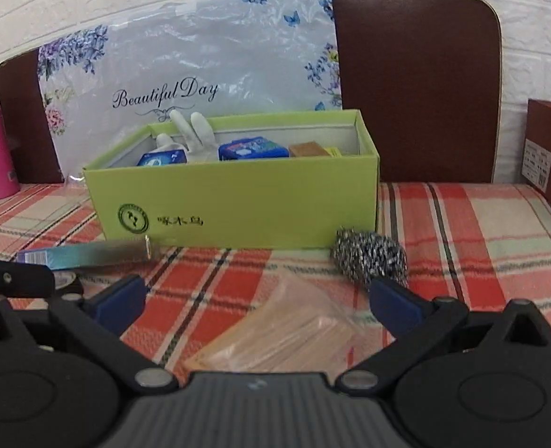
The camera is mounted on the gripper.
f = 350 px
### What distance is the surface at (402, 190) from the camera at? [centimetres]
roughly 39.4 centimetres

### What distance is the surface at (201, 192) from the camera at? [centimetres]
roughly 29.8 centimetres

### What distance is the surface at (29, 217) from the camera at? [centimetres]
roughly 41.9 centimetres

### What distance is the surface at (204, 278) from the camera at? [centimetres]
roughly 29.4 centimetres

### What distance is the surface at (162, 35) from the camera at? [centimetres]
roughly 39.6 centimetres

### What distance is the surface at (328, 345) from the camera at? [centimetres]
roughly 22.5 centimetres

